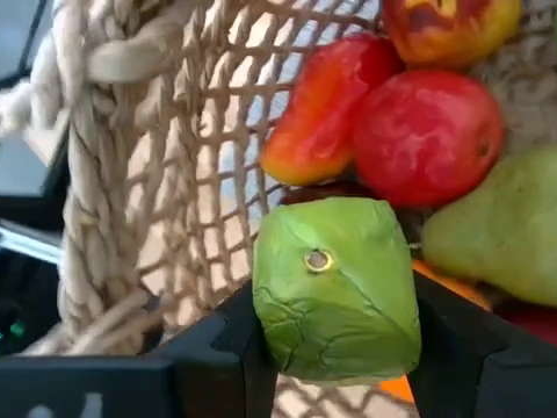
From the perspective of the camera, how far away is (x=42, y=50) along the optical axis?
99 millimetres

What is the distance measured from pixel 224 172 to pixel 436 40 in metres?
0.141

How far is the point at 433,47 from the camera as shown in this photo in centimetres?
18.5

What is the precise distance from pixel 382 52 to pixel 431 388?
203 mm

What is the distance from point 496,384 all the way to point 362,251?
31mm

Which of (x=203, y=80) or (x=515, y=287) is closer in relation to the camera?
(x=515, y=287)

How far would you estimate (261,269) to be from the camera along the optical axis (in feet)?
0.257

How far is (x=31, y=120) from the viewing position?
10.6 centimetres

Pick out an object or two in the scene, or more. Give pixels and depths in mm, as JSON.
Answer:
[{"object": "red apple", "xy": [426, 137], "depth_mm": 182}, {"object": "green leafy vegetable", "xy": [334, 288], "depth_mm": 70}, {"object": "red-orange mango", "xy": [313, 107], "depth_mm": 230}, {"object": "green pear", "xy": [545, 226], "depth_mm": 153}]

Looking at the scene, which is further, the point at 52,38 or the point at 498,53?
the point at 498,53

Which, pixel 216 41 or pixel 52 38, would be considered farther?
pixel 216 41

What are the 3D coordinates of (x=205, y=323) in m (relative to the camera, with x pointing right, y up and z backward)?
(-0.013, -0.021, -0.069)

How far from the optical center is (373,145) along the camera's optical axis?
20.1cm

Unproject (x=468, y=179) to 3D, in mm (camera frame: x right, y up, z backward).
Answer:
(97, 15, -185)

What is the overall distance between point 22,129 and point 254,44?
14.1 cm

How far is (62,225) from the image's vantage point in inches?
17.11

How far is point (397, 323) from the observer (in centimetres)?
6.9

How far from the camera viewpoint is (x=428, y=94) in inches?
7.25
